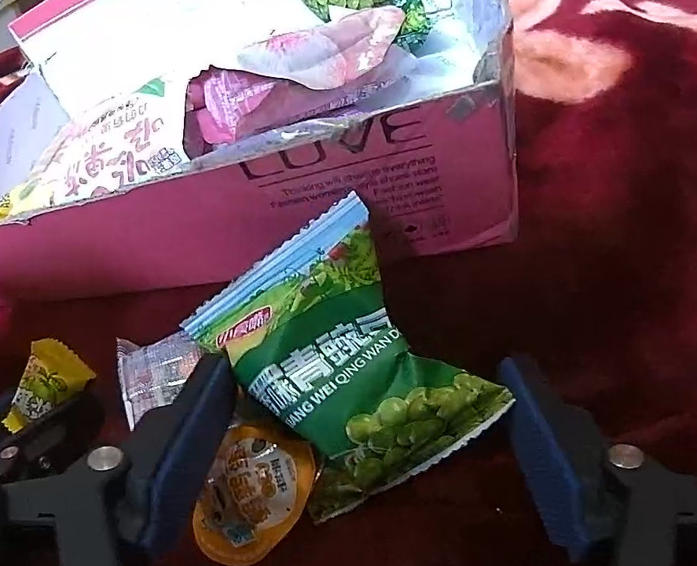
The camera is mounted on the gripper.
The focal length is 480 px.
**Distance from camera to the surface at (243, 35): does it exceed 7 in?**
Yes.

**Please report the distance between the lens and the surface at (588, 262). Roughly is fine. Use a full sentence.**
Looking through the camera, the surface at (588, 262) is about 12 cm away.

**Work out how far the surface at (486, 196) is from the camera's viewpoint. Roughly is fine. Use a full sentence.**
In this image, the depth of the surface at (486, 196) is roughly 12 cm.

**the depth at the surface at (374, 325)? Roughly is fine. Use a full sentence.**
From the viewpoint of this photo, the surface at (374, 325) is 11 cm away.

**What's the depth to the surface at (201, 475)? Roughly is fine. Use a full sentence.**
The surface at (201, 475) sits 9 cm from the camera.

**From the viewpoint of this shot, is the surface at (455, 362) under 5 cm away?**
No.

